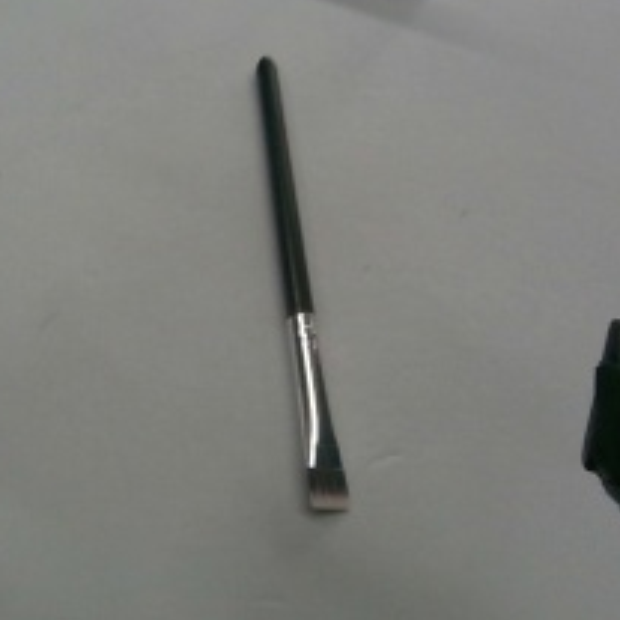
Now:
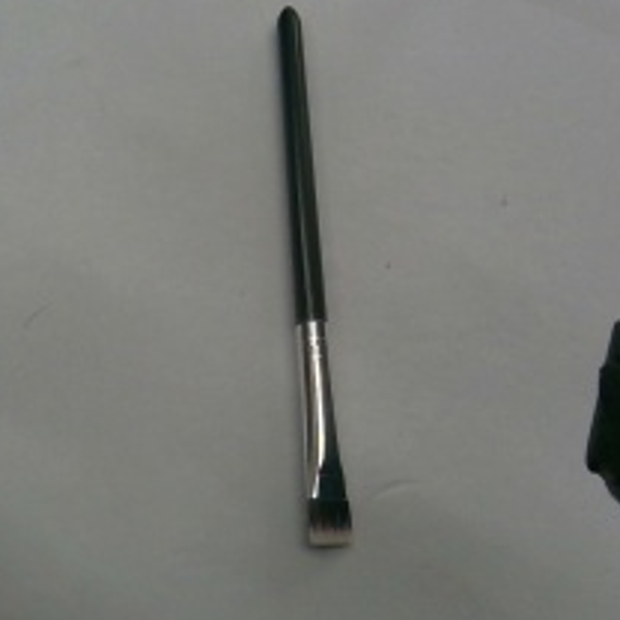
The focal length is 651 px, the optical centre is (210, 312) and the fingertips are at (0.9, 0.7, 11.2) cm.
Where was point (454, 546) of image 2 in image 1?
[445, 509]
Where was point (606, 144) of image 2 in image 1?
[553, 165]
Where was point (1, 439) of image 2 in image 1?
[13, 431]
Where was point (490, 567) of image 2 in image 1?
[480, 527]
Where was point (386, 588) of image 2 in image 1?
[384, 548]
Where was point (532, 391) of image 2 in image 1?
[505, 373]
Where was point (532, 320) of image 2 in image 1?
[499, 312]
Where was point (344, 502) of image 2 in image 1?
[340, 471]
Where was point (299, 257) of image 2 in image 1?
[286, 261]
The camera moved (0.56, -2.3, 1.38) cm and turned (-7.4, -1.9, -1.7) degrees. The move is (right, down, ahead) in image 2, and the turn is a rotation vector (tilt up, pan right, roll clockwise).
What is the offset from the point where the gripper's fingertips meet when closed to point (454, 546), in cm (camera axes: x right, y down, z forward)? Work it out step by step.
Same point in image 1: (445, 509)
Lens distortion: small
With the camera's turn undone = (445, 509) rotated by (7.4, 1.9, 1.7) degrees = (457, 429)
Shift in y = 429 - 546 = -117 px
Pixels from centre = 429 - 312 = 117 px
Depth = (focal length * move down - pixels from centre * move ahead) / shift = (651 * (-2.3) - 117 * 1.38) / (-117) = (-1497.3 - 161.46) / (-117) = -1658.76 / (-117) = 14.2 cm
Right of the camera = (x - centre x) * depth / focal length = (454 - 210) * 14.2 / 651 = 5.3 cm
Down from the camera = (y - centre y) * depth / focal length = (546 - 312) * 14.2 / 651 = 5.1 cm
From the fingertips = (right, down, depth) - fingertips = (5.3, 5.1, 14.2) - (0.9, 0.7, 11.2) = (4.4, 4.4, 3.0) cm
Between the fingers? no
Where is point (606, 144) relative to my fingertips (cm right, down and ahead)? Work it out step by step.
Same point in image 1: (553, 165)
Lens distortion: small
With the camera's turn undone = (553, 165) rotated by (7.4, 1.9, 1.7) degrees = (601, 81)
Shift in y = 81 - 144 = -63 px
Pixels from centre = 81 - 312 = -231 px
Depth = (focal length * move down - pixels from centre * move ahead) / shift = (651 * (-2.3) - (-231) * 1.38) / (-63) = (-1497.3 - (-318.78)) / (-63) = -1178.52 / (-63) = 18.7 cm
Right of the camera = (x - centre x) * depth / focal length = (606 - 210) * 18.7 / 651 = 11.4 cm
Down from the camera = (y - centre y) * depth / focal length = (144 - 312) * 18.7 / 651 = -4.8 cm
From the fingertips = (right, down, depth) - fingertips = (11.4, -4.8, 18.7) - (0.9, 0.7, 11.2) = (10.5, -5.5, 7.5) cm
Between the fingers? no
